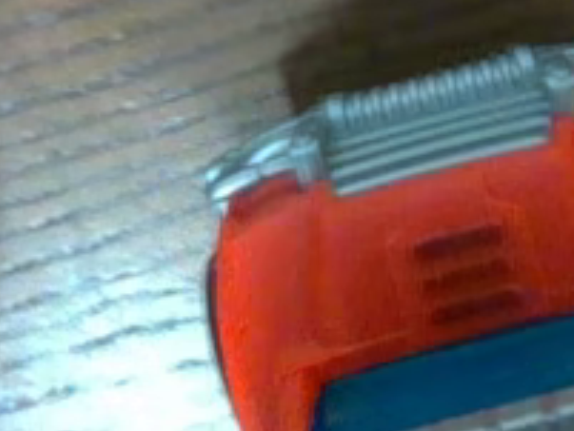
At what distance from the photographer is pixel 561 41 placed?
0.119 m

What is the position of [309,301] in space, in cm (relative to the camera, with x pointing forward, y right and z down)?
(9.5, 0.3, 0.9)

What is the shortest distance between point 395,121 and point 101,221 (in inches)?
2.07

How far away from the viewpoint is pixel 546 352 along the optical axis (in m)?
0.082

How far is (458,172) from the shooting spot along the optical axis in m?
0.093

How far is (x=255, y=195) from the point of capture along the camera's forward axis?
10.5 centimetres

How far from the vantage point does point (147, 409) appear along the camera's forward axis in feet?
0.475

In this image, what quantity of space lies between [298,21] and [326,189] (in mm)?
35

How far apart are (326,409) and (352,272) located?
0.014 m

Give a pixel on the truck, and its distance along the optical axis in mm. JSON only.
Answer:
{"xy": [486, 266], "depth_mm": 90}

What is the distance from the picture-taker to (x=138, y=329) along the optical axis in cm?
14.1

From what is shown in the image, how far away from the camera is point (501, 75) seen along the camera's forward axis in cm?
10.0

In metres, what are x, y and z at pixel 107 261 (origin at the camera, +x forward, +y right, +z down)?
(0.139, -0.024, 0.006)

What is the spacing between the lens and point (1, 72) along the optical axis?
13.3 cm
